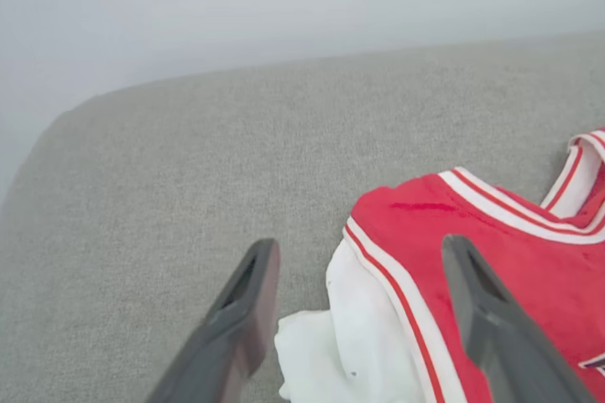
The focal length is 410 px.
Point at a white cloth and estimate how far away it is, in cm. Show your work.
Location: (353, 391)
Opposite edges: (282, 396), (409, 349)
Size in pixels = √((409 − 282)² + (396 − 349)²) = 135 px
Actual size ≈ 6.7 cm
Depth = focal length × actual size ÷ size in pixels = 410 × 6.7 ÷ 135 = 20.3 cm
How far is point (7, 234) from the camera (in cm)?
31.4
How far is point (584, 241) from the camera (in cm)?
23.7
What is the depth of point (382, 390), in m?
0.201
